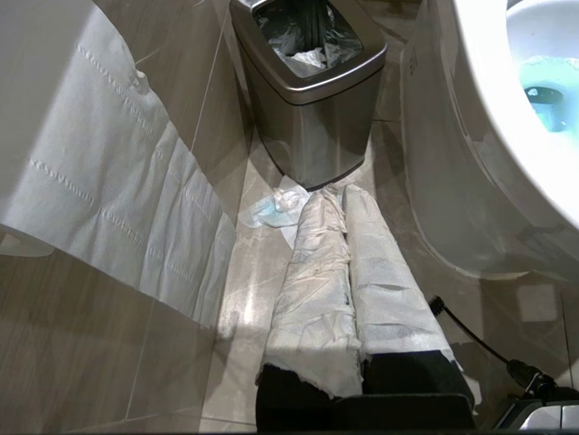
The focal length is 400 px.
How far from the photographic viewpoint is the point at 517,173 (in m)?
0.361

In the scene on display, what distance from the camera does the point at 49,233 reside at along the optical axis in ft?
0.605

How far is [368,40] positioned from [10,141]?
21.51 inches

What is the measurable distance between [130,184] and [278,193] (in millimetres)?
617

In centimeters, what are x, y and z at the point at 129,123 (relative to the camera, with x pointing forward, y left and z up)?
(22.7, 9.0, 5.3)

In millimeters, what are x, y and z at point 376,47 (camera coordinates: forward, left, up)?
(585, -130, 253)

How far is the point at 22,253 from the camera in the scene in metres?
0.211

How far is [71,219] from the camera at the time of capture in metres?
0.197

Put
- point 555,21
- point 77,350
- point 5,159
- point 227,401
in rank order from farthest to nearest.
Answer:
point 227,401, point 555,21, point 77,350, point 5,159

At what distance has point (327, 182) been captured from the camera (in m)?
0.828

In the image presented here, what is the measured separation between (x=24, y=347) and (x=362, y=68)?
51.0 cm

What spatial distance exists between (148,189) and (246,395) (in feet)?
1.800

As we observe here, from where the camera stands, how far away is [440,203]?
0.606 m

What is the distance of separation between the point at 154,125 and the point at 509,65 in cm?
36.2

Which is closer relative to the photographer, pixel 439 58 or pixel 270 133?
pixel 439 58

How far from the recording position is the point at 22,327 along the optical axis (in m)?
0.278

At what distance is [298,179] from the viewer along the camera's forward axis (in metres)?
0.806

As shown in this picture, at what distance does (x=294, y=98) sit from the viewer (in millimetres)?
580

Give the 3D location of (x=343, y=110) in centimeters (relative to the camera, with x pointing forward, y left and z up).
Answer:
(63.2, -8.8, 17.0)

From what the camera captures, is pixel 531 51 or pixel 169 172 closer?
pixel 169 172

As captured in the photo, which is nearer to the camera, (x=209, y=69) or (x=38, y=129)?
(x=38, y=129)

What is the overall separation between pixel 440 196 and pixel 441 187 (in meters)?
0.025

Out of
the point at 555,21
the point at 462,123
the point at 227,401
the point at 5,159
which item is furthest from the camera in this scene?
the point at 227,401
